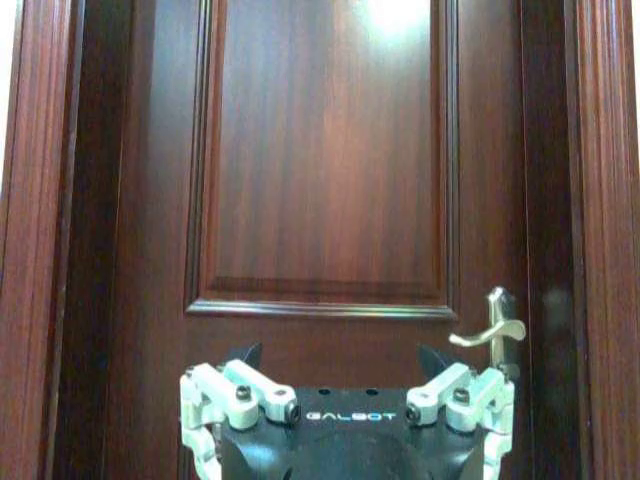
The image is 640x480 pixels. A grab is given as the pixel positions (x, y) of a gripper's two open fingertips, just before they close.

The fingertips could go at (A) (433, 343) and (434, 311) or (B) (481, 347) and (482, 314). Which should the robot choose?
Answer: B

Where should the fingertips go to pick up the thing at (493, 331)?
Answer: [[478, 317], [481, 347]]

